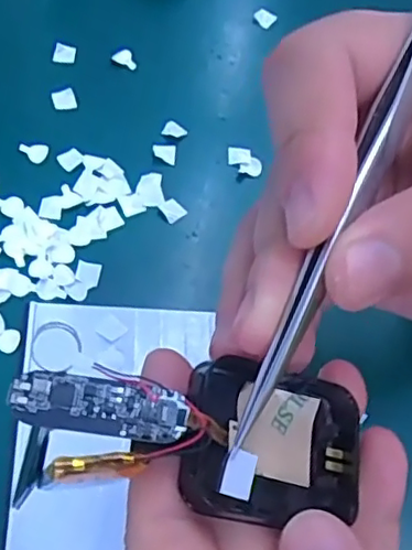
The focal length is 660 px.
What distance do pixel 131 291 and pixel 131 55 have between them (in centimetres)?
11.5

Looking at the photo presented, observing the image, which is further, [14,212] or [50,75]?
[50,75]

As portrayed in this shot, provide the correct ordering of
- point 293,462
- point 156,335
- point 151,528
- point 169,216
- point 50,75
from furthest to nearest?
point 50,75
point 169,216
point 156,335
point 293,462
point 151,528

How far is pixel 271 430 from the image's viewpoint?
0.470 ft

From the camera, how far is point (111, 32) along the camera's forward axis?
0.988ft

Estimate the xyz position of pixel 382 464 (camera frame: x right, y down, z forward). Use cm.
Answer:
(4.1, 4.4, 15.1)

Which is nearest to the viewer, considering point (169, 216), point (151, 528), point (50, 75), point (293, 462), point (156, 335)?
point (151, 528)

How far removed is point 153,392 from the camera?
12.7 cm

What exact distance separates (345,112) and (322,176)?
0.054 feet

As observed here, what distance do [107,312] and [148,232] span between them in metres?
0.039

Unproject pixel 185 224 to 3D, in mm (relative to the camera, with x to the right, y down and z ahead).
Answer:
(-8, -19, 261)

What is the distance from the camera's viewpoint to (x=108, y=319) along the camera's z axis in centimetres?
23.5

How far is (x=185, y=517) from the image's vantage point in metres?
0.124

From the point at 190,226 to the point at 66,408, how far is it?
0.481 ft

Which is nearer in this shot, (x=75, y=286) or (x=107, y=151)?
(x=75, y=286)

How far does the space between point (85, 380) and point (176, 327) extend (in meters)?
0.112

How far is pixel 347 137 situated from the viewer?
0.136m

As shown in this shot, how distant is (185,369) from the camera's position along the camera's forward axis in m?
0.147

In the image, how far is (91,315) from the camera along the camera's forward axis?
23.5 centimetres

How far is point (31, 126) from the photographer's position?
0.897 ft

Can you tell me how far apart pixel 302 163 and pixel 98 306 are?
12.4cm

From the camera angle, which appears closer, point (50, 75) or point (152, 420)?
point (152, 420)

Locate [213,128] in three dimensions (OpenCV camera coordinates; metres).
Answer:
(0.002, -0.061, 0.289)
